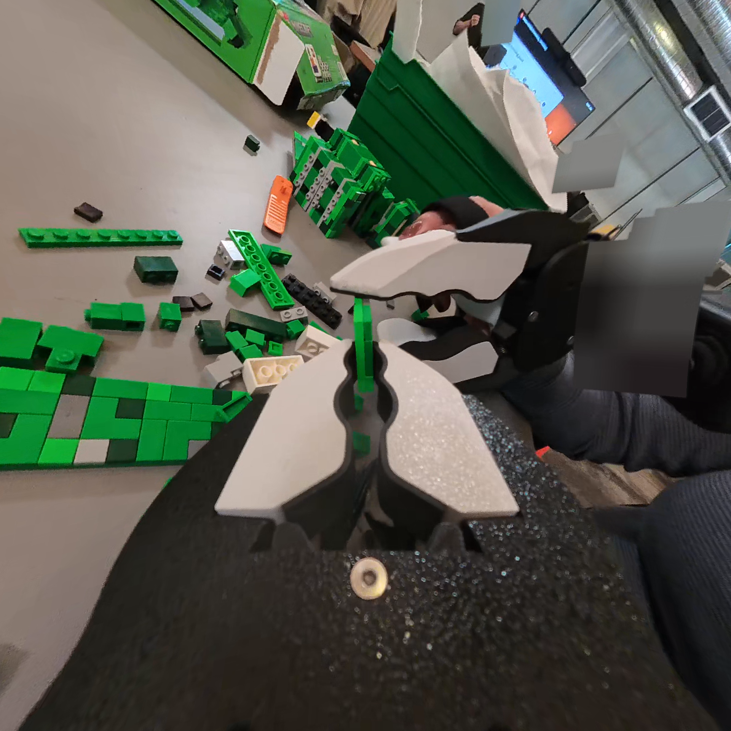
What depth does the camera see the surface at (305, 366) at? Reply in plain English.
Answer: The camera is 107 millimetres from the surface at (305, 366).
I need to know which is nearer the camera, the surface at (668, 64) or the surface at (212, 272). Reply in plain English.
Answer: Pretty sure it's the surface at (212, 272).
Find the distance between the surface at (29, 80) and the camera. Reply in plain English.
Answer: That's 176 millimetres.
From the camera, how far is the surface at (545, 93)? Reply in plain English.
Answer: Looks like 4276 millimetres.
